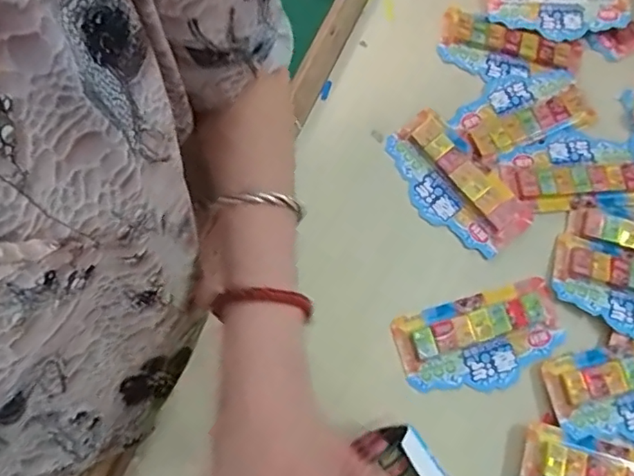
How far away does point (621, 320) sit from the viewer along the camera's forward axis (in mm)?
465

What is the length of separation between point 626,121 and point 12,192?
542 millimetres

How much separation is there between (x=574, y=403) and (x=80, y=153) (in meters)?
0.411

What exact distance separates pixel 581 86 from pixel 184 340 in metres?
0.454

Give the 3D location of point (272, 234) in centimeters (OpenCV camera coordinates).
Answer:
(-2.8, -0.2, 34.9)

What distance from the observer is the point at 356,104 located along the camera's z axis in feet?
1.711

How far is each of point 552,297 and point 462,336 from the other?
3.64 inches

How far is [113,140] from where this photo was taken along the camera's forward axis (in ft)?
0.754

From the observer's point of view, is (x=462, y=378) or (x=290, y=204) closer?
(x=290, y=204)

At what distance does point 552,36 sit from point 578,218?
7.68 inches

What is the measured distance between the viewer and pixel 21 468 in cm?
36.0

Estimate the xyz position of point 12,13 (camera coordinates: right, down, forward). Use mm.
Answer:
(-94, -69, 176)

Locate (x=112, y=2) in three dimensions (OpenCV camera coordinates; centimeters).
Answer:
(-7.9, -9.2, 21.9)

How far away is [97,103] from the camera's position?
217mm

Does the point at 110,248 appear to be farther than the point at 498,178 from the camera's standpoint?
No

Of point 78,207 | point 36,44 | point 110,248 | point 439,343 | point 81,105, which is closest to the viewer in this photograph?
point 36,44

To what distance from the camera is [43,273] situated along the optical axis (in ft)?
0.767

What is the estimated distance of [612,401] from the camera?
17.35 inches

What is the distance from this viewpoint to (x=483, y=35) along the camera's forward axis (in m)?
0.543

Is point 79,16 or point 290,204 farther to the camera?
point 290,204

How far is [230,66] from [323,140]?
0.246 metres

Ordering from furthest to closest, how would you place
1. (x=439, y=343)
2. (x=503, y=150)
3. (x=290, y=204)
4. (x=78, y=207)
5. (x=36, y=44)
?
(x=503, y=150) → (x=439, y=343) → (x=290, y=204) → (x=78, y=207) → (x=36, y=44)

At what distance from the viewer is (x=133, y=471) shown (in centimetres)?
44.7
